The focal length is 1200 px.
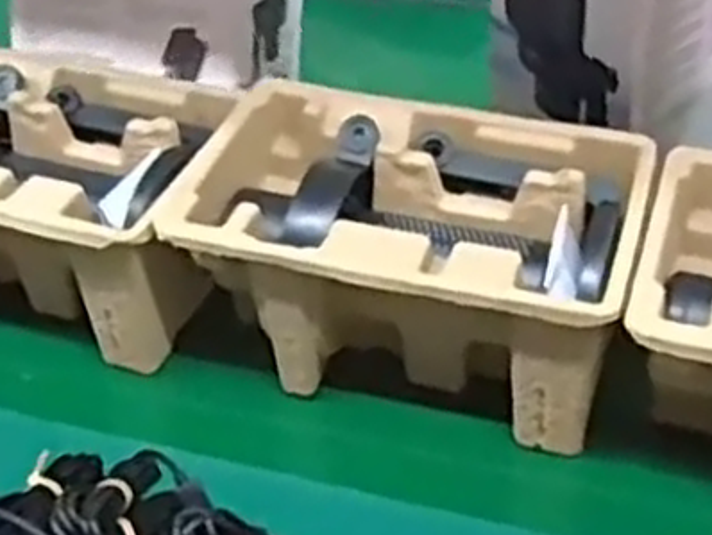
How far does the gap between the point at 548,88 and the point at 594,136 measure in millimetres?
96

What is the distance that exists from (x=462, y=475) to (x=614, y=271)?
138mm

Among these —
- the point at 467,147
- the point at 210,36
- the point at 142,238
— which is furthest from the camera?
the point at 210,36

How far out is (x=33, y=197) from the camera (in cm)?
61.4

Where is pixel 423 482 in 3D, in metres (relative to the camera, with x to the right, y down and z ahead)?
(0.034, 0.107, 0.624)

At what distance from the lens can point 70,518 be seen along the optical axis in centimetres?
47.6

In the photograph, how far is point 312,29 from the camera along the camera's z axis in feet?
3.611

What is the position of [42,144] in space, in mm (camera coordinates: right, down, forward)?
(-185, -73, 700)

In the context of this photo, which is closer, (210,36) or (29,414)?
(29,414)

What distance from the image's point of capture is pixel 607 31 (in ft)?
2.188

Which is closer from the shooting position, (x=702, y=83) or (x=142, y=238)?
(x=142, y=238)

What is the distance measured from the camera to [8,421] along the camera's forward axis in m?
0.644

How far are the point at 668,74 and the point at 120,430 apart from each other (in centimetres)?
36.3

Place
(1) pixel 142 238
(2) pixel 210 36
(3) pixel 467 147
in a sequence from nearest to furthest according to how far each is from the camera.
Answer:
1. (1) pixel 142 238
2. (3) pixel 467 147
3. (2) pixel 210 36

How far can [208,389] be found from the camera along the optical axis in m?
0.659

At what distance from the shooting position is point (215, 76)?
72.0 cm

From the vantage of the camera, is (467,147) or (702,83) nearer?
(467,147)

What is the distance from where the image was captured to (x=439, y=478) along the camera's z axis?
2.047ft

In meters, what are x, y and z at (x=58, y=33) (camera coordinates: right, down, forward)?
(-0.183, -0.143, 0.724)

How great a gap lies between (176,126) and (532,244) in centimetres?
20.8

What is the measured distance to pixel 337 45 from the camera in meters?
1.093

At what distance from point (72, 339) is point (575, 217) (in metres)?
0.287

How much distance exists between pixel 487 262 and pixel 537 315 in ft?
0.114
